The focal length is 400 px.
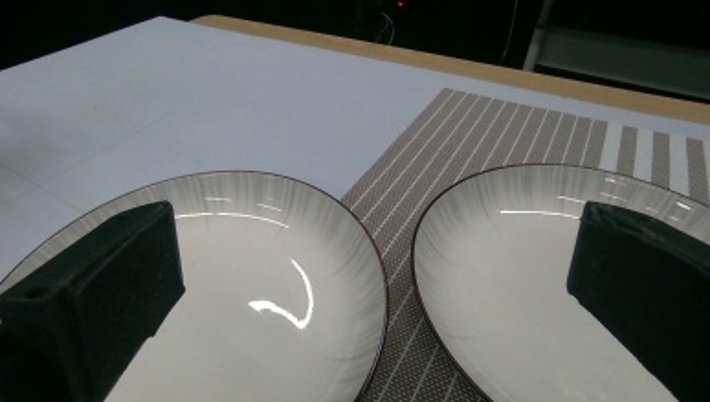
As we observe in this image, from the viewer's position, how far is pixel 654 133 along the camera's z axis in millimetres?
341

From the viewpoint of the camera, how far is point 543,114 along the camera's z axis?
0.37 m

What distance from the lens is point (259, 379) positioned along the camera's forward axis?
0.18 metres

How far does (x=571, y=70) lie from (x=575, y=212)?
144.5 cm

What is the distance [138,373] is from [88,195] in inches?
6.66

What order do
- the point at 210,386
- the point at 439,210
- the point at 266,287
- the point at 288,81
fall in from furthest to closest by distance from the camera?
the point at 288,81, the point at 439,210, the point at 266,287, the point at 210,386

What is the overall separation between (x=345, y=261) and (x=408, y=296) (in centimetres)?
4.3

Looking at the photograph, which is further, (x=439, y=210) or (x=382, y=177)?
(x=382, y=177)

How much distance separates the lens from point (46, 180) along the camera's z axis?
0.30 metres

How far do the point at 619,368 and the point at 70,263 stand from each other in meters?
0.22

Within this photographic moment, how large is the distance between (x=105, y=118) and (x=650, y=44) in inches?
61.70

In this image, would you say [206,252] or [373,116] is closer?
[206,252]

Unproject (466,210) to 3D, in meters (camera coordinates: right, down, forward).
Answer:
(0.072, 0.006, 0.259)

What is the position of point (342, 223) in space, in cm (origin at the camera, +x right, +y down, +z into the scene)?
(-0.7, 1.2, 21.1)

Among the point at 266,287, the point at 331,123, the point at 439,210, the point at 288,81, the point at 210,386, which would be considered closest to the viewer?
the point at 210,386

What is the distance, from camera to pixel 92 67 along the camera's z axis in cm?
47.3

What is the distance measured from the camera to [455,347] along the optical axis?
196 mm

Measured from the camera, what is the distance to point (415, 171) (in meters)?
0.31

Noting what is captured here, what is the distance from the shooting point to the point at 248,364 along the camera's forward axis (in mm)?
186

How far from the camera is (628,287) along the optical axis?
7.5cm

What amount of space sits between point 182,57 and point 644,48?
1.46m

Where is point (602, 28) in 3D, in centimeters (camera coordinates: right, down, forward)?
(82.6, -57.6, 135.6)

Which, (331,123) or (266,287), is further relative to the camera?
(331,123)
